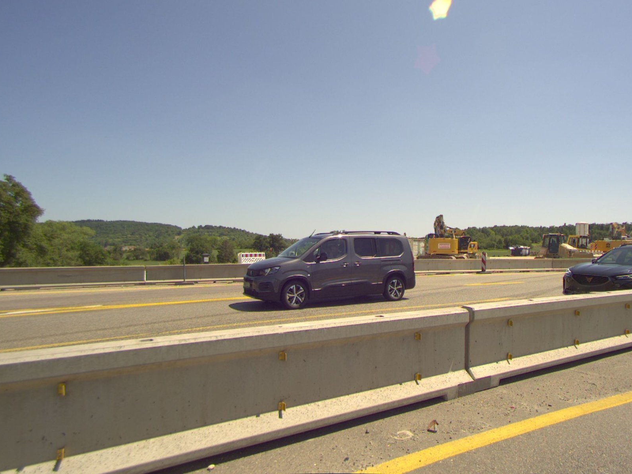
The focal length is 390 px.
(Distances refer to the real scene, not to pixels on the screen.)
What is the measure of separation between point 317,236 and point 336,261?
908mm

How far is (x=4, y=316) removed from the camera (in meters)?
8.07

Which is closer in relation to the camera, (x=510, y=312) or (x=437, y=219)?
(x=510, y=312)

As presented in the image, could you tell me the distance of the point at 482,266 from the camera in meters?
21.9

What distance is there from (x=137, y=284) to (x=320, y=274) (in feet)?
31.3

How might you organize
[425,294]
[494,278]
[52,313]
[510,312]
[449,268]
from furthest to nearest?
[449,268]
[494,278]
[425,294]
[52,313]
[510,312]

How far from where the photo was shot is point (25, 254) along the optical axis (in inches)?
1741

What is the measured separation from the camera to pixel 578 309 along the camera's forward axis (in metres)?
4.88

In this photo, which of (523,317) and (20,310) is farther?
(20,310)

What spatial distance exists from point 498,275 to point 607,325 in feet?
45.0

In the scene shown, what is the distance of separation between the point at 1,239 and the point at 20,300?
46297mm

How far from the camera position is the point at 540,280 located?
1555 cm

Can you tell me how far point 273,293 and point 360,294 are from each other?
10.3 feet

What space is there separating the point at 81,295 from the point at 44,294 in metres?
1.65

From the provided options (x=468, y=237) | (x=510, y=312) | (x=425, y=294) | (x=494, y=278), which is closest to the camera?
(x=510, y=312)

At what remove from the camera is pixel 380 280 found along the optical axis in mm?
10423

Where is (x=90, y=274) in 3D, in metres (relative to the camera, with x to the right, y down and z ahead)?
(-9.09, 1.45, 16.31)

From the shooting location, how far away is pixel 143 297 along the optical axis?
423 inches

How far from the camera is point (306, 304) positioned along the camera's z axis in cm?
938

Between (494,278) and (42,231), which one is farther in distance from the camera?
(42,231)

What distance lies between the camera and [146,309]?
8.79 meters

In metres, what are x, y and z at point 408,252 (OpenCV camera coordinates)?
(2.64, 0.42, 10.94)

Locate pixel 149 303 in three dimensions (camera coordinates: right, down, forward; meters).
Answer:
(-4.05, 1.56, 9.76)
